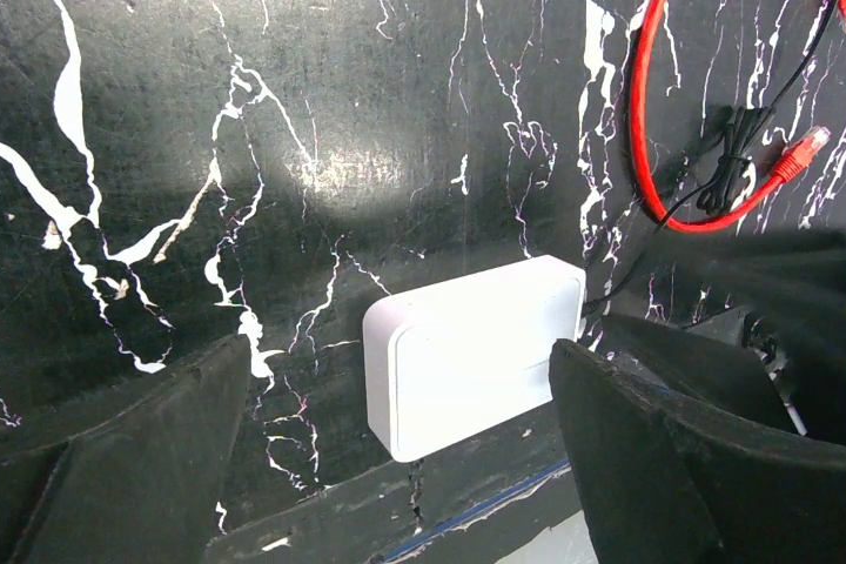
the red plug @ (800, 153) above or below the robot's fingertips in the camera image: above
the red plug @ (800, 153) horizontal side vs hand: right
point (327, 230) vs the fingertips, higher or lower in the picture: higher
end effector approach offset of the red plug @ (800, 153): 18.6cm
